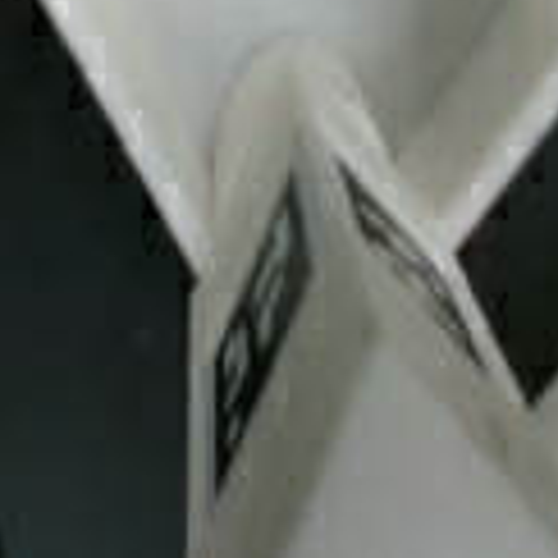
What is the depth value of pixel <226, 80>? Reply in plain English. The distance between the lens and pixel <226, 80> is 5.7 in.
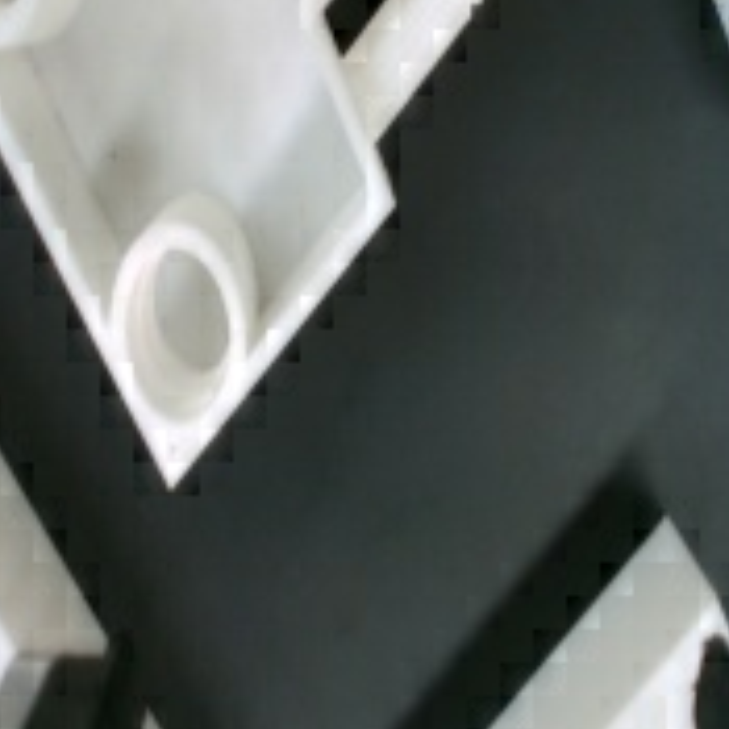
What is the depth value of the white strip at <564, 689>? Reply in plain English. The distance between the lens and the white strip at <564, 689> is 8.0 in.
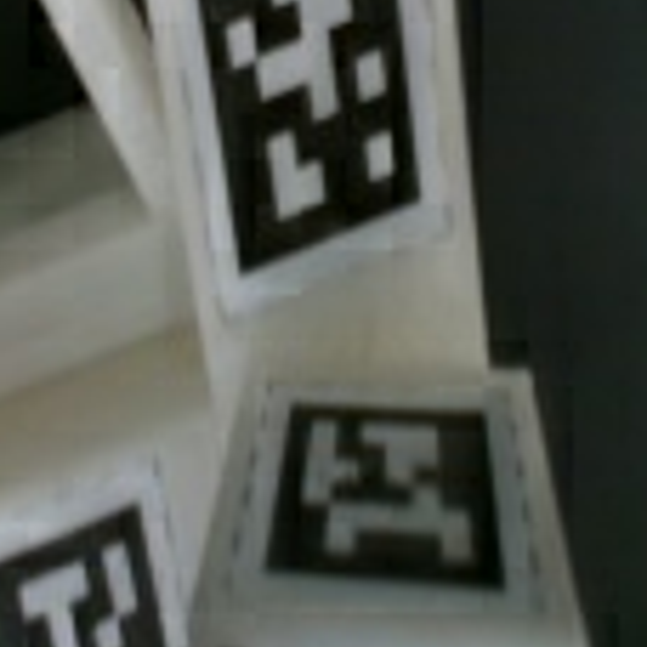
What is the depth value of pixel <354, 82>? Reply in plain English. The distance between the lens and pixel <354, 82> is 3.8 in.
